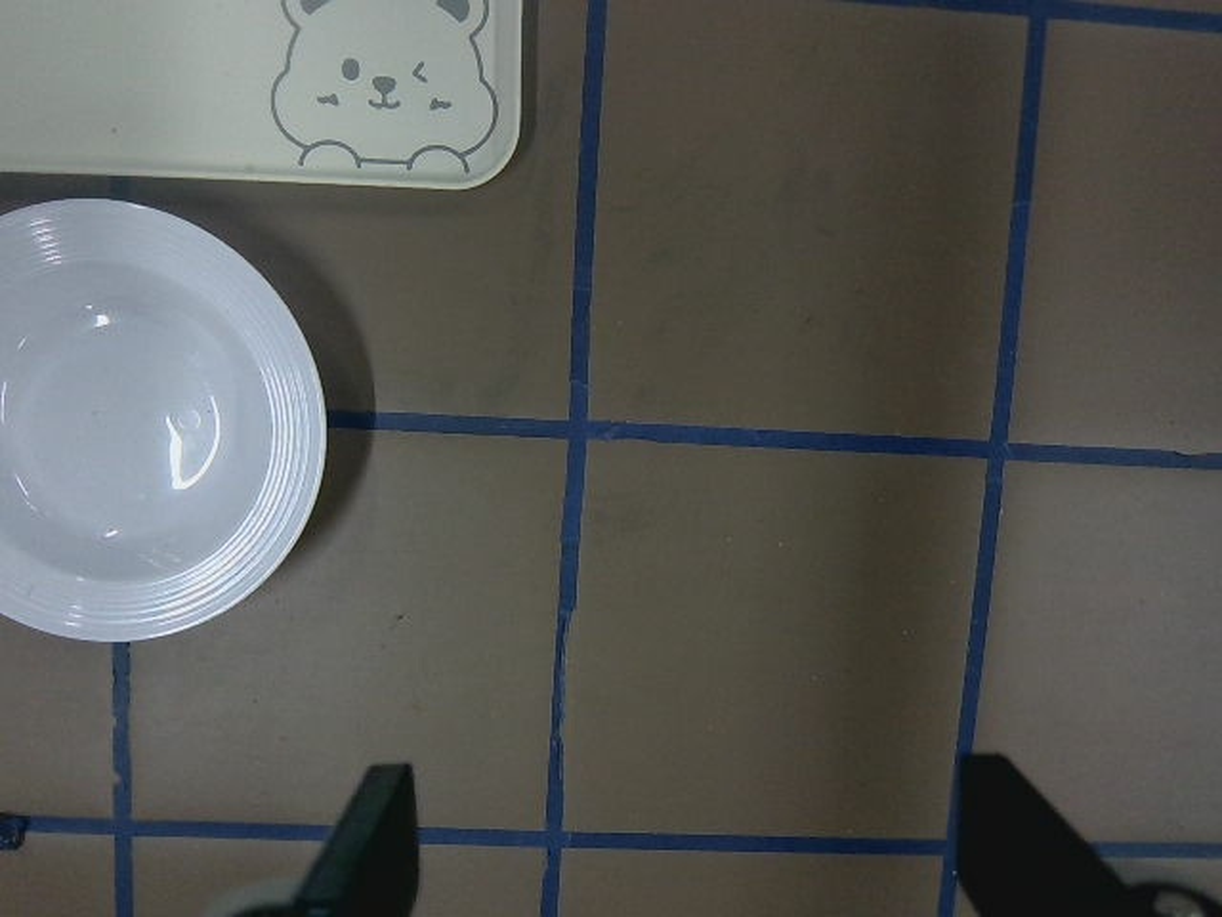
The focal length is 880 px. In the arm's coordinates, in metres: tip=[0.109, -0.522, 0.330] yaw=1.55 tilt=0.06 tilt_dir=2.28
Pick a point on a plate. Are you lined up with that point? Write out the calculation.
Plate: at (144, 419)
Where the gripper would land: (614, 529)
Offset right in the image ≈ -0.250 m
Offset up in the image ≈ 0.067 m
Image right, in the arm's axes = (cos(yaw), sin(yaw)) = (cos(1.55), sin(1.55)) = (0.021, 1.000)
Image up, in the arm's axes = (-sin(yaw), cos(yaw)) = (-1.000, 0.021)
Move = offset right × image right + offset up × image up = -0.250 × (0.021, 1.000) + 0.067 × (-1.000, 0.021) = (-0.072, -0.249) m
New position = tip + move = (0.109, -0.522) + (-0.072, -0.249) = (0.037, -0.771) m
Distance to move = √((-0.072)² + (-0.249)²) = 0.259 m
Lined up (within 0.02 m)? 0.259 ≥ 0.02, so no
